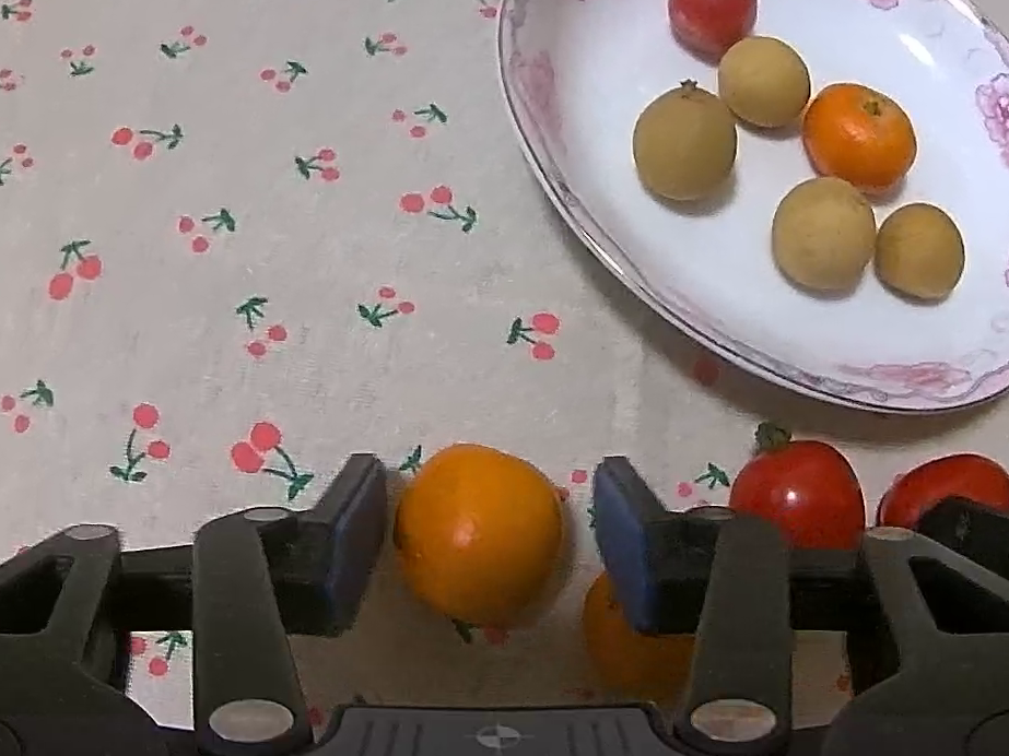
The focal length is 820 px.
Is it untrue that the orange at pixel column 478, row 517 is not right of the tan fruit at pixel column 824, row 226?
No

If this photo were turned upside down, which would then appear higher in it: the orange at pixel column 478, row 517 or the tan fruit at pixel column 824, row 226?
The orange

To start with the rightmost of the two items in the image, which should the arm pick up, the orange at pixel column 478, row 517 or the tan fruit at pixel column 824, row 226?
The tan fruit

